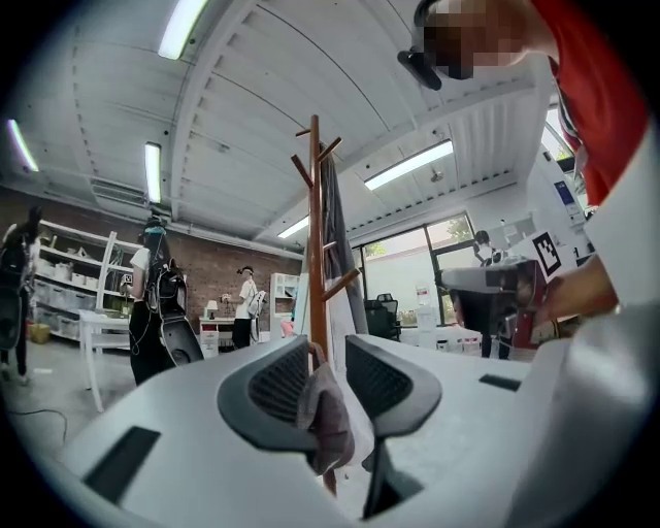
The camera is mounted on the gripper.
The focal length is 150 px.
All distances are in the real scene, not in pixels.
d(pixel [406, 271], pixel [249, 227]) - 3.8 metres
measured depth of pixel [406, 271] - 3.3 metres
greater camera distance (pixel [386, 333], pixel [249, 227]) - pixel [249, 227]
